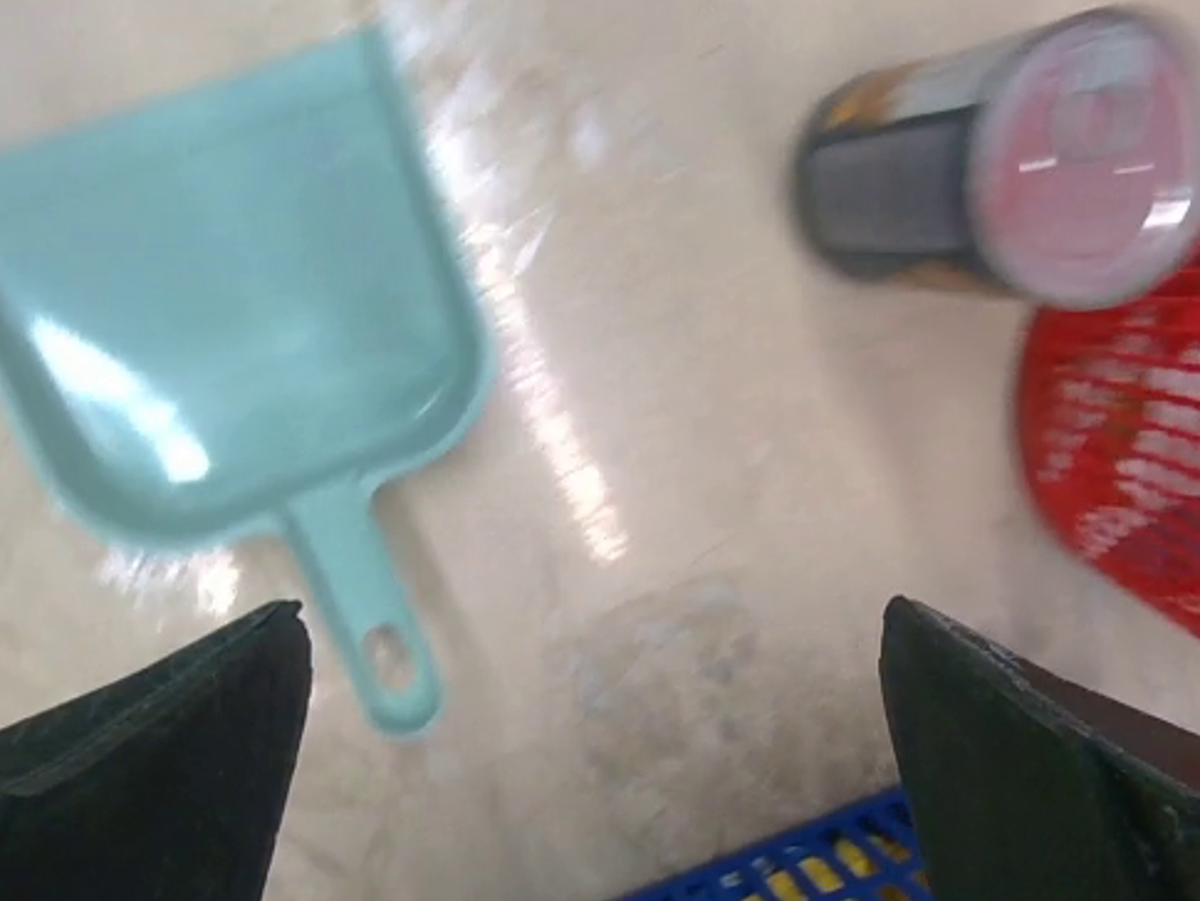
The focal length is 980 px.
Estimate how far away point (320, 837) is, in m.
0.360
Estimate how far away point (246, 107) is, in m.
0.290
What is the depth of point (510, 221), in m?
0.320
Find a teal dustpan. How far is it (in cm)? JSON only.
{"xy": [206, 285], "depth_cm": 30.0}
